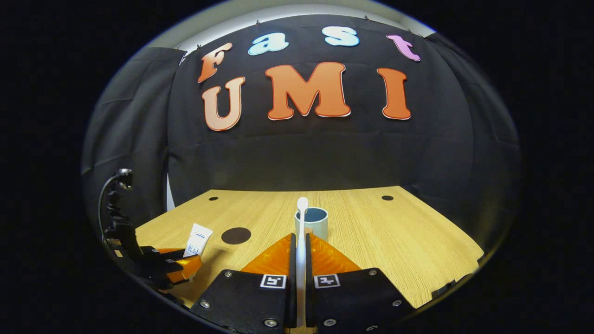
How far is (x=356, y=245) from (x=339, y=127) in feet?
1.636

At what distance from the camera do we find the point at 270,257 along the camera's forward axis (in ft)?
0.302

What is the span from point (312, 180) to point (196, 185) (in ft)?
2.157

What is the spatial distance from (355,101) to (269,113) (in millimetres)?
371

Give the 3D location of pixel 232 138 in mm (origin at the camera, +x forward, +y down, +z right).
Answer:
(651, -177, -319)

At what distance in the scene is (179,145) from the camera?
60.5cm

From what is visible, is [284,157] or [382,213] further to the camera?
[284,157]

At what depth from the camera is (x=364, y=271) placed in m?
0.061

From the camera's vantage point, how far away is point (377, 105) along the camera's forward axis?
509 millimetres

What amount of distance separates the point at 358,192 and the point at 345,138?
0.277 meters

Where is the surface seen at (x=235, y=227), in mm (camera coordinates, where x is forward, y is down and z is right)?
(400, 198, -198)

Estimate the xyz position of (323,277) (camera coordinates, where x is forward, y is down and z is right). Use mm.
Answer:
(62, 68, 14)

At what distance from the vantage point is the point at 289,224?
0.417m

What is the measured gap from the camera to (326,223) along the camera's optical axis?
11.62 inches

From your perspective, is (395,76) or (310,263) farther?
(395,76)

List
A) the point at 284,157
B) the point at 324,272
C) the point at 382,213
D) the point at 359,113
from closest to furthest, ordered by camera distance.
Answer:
1. the point at 324,272
2. the point at 382,213
3. the point at 359,113
4. the point at 284,157

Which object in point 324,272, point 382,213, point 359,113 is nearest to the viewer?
point 324,272

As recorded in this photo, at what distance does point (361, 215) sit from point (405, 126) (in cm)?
49.7

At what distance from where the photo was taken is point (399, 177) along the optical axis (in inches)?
24.29

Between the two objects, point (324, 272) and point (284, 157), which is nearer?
point (324, 272)

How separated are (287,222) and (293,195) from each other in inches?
9.18

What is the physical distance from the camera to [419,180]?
0.598 m

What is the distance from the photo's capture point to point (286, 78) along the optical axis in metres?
0.514
